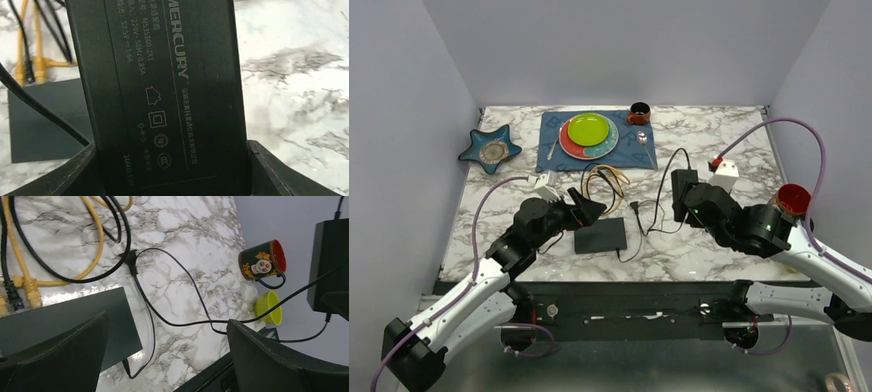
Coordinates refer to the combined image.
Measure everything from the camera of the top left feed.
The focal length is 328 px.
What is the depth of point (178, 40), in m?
0.12
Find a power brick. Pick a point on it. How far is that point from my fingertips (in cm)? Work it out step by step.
Where the fingertips would meet: pixel (179, 149), depth: about 14.9 cm
Power brick: pixel (157, 54), depth: about 11.6 cm
Ahead = object depth - fingertip depth = 11.6 - 14.9 = -3.3 cm
Right of the fingertips: about -0.6 cm
Down from the fingertips: about -3.8 cm
Total distance = sqrt(ahead^2 + right^2 + down^2) = sqrt((-3.3)^2 + (-0.6)^2 + (-3.8)^2) = 5.1 cm
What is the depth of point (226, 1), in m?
0.11
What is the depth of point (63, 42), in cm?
44.4
